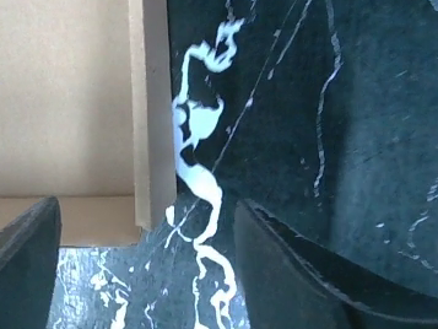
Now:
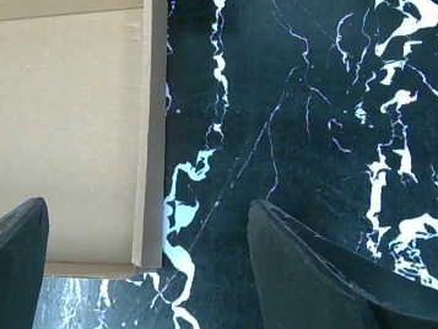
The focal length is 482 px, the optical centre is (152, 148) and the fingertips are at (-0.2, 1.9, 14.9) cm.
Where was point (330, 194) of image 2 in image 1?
[419, 79]
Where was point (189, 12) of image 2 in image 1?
out of view
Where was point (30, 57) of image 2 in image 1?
out of view
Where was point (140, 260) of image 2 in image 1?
[148, 217]
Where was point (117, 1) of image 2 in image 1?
out of view
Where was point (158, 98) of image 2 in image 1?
out of view
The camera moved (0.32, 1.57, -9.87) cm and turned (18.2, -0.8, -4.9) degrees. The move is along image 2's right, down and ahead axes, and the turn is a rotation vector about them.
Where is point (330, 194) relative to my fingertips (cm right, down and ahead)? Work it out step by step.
Match in image 1: (419, 79)
Lens distortion: small
With the camera's turn undone = (419, 79) rotated by (-18.2, 0.8, 4.9) degrees = (430, 257)
Shift in x = 430 - 330 = 100 px
Pixels from centre = 430 - 152 = 278 px
Depth = (focal length * move right - pixels from centre * move ahead) / shift = (482 * 0.32 - 278 * (-9.87)) / 100 = (154.24 - (-2743.86)) / 100 = 2898.1 / 100 = 29.0 cm
Right of the camera = (x - centre x) * depth / focal length = (330 - 152) * 29.0 / 482 = 10.7 cm
Down from the camera = (y - centre y) * depth / focal length = (194 - 148) * 29.0 / 482 = 2.8 cm
From the fingertips = (right, down, depth) - fingertips = (10.7, 2.8, 29.0) - (-0.2, 1.9, 14.9) = (10.9, 0.9, 14.1) cm
Would closing now pinch that exact spot? no
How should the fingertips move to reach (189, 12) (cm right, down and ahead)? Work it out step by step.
Match in image 1: out of view, so can't triangulate
Estimated depth ≈ 33.5 cm
Right of the camera = (x - centre x) * depth / focal length = (189 - 152) * 33.5 / 482 = 2.6 cm
Down from the camera = (y - centre y) * depth / focal length = (12 - 148) * 33.5 / 482 = -9.5 cm
From the fingertips = (right, down, depth) - fingertips = (2.6, -9.5, 33.5) - (-0.2, 1.9, 14.9) = (2.8, -11.4, 18.6) cm
Would closing now pinch that exact spot? no
